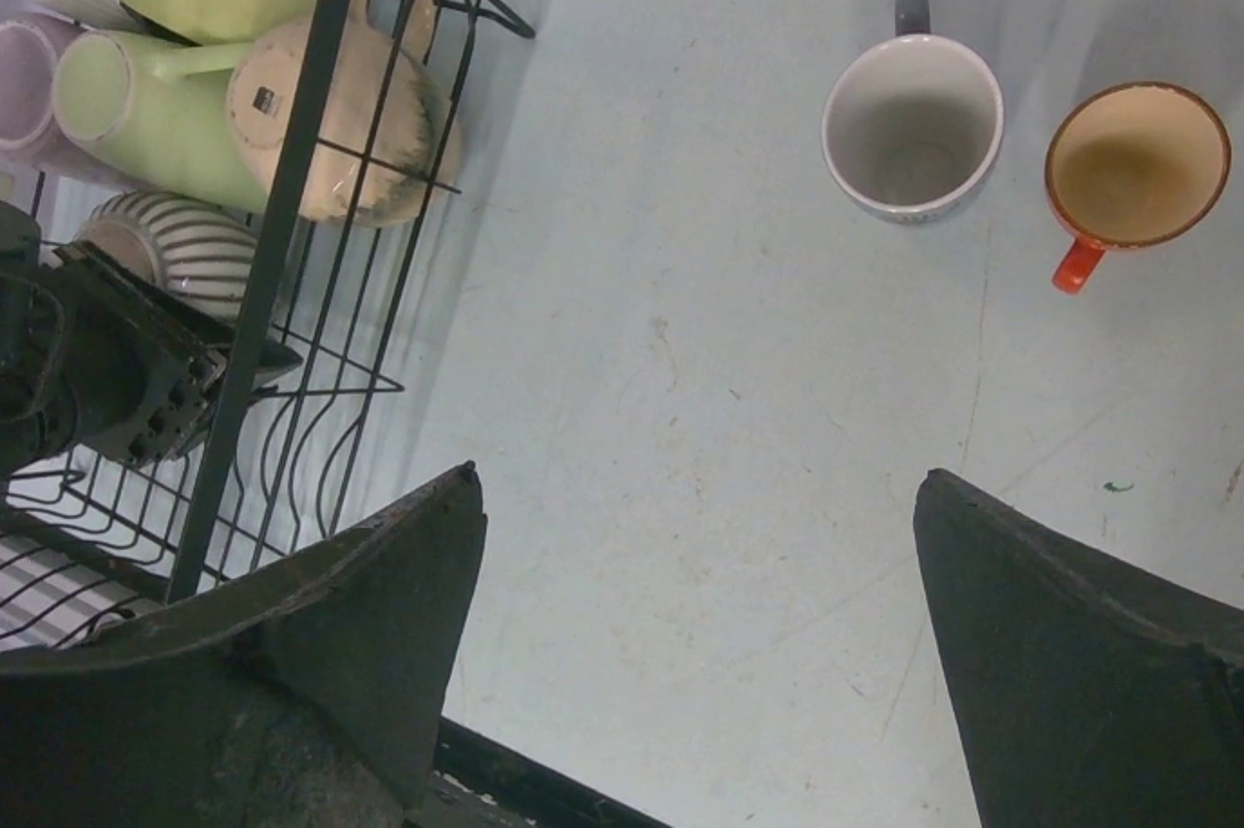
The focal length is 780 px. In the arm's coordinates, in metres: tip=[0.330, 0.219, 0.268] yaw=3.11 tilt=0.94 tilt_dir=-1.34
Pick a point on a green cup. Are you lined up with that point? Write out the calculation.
Green cup: at (138, 91)
Where the gripper would land if it went straight down: (874, 431)
Offset right in the image ≈ -0.335 m
Offset up in the image ≈ 0.165 m
Image right, in the arm's axes = (cos(yaw), sin(yaw)) = (cos(3.11), sin(3.11)) = (-1.000, 0.032)
Image up, in the arm's axes = (-sin(yaw), cos(yaw)) = (-0.032, -1.000)
Move = offset right × image right + offset up × image up = -0.335 × (-1.000, 0.032) + 0.165 × (-0.032, -1.000) = (0.330, -0.176) m
Goal = tip + move = (0.330, 0.219) + (0.330, -0.176) = (0.660, 0.043) m
Distance to move = √(0.330² + (-0.176)²) = 0.374 m
Lined up (within 0.02 m)? 0.374 ≥ 0.02, so no
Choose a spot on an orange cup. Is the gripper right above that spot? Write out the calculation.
Orange cup: at (1138, 158)
Where the gripper would land if it went straight down: (874, 431)
Offset right in the image ≈ 0.116 m
Offset up in the image ≈ 0.122 m
Image right, in the arm's axes = (cos(yaw), sin(yaw)) = (cos(3.11), sin(3.11)) = (-1.000, 0.032)
Image up, in the arm's axes = (-sin(yaw), cos(yaw)) = (-0.032, -1.000)
Move = offset right × image right + offset up × image up = 0.116 × (-1.000, 0.032) + 0.122 × (-0.032, -1.000) = (-0.120, -0.118) m
Goal = tip + move = (0.330, 0.219) + (-0.120, -0.118) = (0.210, 0.101) m
Distance to move = √((-0.120)² + (-0.118)²) = 0.168 m
Lined up (within 0.02 m)? 0.168 ≥ 0.02, so no
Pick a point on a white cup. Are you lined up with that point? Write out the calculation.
White cup: at (915, 100)
Where the gripper would land if it went straight down: (874, 431)
Offset right in the image ≈ 0.024 m
Offset up in the image ≈ 0.144 m
Image right, in the arm's axes = (cos(yaw), sin(yaw)) = (cos(3.11), sin(3.11)) = (-1.000, 0.032)
Image up, in the arm's axes = (-sin(yaw), cos(yaw)) = (-0.032, -1.000)
Move = offset right × image right + offset up × image up = 0.024 × (-1.000, 0.032) + 0.144 × (-0.032, -1.000) = (-0.029, -0.143) m
Goal = tip + move = (0.330, 0.219) + (-0.029, -0.143) = (0.301, 0.076) m
Distance to move = √((-0.029)² + (-0.143)²) = 0.146 m
Lined up (within 0.02 m)? 0.146 ≥ 0.02, so no
